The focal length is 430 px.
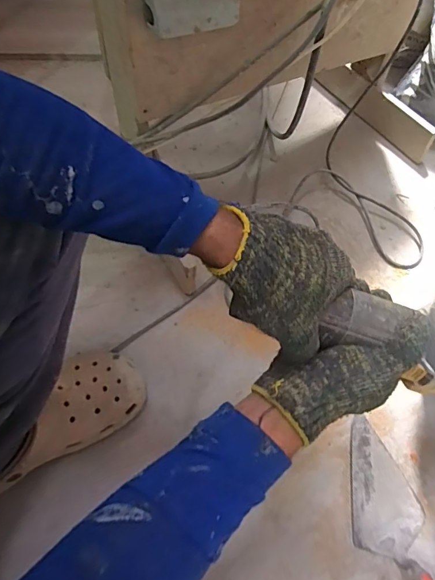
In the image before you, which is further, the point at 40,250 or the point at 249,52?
the point at 249,52

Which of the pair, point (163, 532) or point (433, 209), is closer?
point (163, 532)

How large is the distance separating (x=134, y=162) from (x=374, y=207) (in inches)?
26.02

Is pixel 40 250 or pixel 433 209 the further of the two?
pixel 433 209

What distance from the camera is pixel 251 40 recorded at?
23.46 inches

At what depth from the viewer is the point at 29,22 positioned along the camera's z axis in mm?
1226

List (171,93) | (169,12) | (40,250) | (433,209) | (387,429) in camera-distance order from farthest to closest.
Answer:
(433,209), (387,429), (171,93), (169,12), (40,250)

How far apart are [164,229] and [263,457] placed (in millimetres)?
189

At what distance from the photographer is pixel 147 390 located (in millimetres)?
716

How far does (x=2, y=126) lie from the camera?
269 millimetres

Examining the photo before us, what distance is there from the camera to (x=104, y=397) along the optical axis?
2.204ft

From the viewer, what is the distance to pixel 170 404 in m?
0.71

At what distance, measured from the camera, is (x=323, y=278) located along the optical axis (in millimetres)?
327

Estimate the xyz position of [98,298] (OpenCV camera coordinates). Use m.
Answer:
(-0.197, 0.000, 0.810)

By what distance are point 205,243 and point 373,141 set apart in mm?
795

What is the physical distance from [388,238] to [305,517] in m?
0.48

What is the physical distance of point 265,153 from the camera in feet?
3.03

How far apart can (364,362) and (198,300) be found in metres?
0.46

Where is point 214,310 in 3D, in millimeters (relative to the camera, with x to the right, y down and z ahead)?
(2, 25, 774)

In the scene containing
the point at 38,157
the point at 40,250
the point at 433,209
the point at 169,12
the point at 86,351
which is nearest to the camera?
the point at 38,157

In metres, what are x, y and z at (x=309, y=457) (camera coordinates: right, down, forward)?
(0.140, 0.229, 0.669)

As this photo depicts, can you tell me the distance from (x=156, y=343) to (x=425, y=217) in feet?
1.89

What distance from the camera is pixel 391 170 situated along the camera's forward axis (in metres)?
0.88
